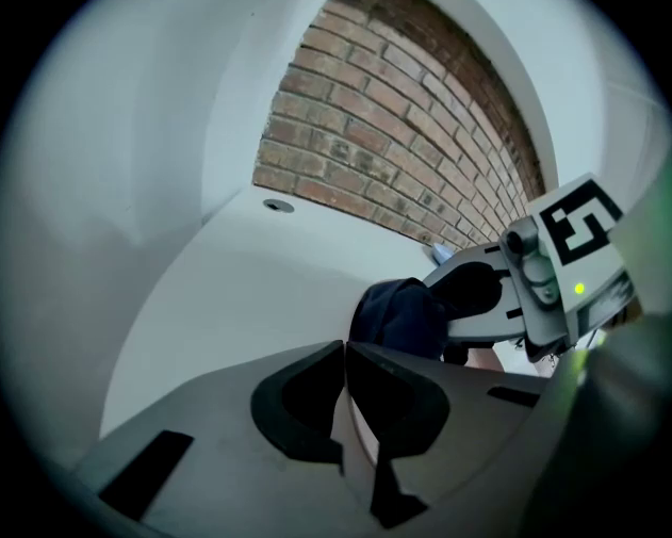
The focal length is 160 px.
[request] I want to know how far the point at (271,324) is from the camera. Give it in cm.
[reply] 13.0
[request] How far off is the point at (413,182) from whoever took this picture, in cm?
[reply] 41.8
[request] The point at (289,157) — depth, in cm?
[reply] 32.8
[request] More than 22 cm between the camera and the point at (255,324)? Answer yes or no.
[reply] No
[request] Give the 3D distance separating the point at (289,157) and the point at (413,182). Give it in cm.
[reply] 35.6
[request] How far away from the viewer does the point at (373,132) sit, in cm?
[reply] 31.7
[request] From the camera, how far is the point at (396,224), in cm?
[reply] 50.6
